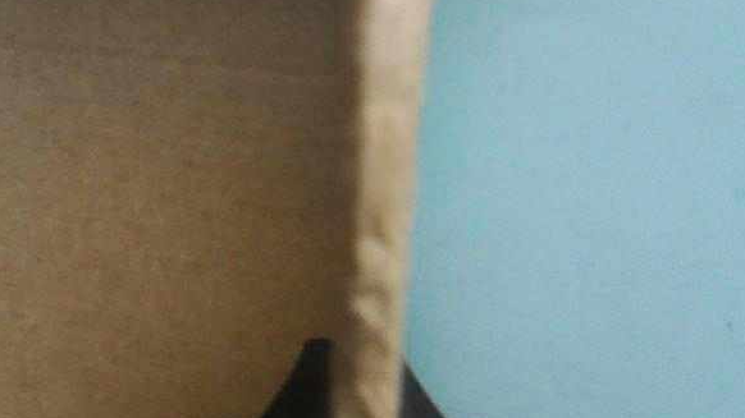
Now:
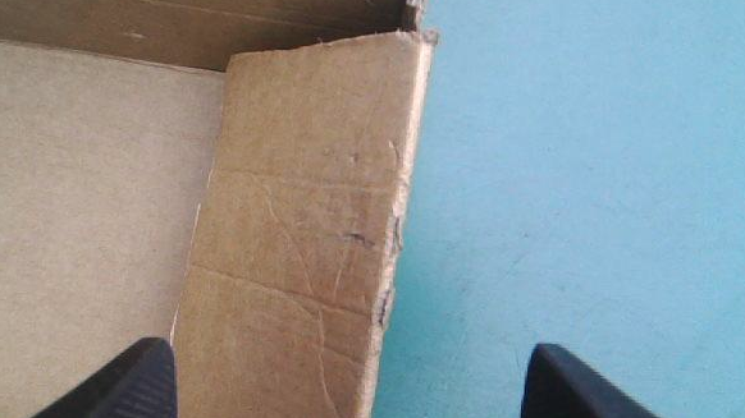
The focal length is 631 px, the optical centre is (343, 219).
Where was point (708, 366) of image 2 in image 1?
out of view
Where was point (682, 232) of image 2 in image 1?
out of view
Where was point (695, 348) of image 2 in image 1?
out of view
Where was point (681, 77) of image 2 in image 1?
[690, 322]
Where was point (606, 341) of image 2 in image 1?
out of view
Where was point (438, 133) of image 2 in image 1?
[477, 366]
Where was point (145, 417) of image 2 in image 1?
on the gripper
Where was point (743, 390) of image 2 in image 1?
out of view
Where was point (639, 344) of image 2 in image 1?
out of view
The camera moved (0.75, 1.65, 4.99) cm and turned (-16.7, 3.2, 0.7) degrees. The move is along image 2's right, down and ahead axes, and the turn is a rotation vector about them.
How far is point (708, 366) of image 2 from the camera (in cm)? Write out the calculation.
Match in image 1: out of view, so can't triangulate
Depth by eye ≈ 27.6 cm
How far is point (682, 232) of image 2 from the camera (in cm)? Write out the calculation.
Match in image 1: out of view, so can't triangulate
Depth by eye ≈ 27.8 cm
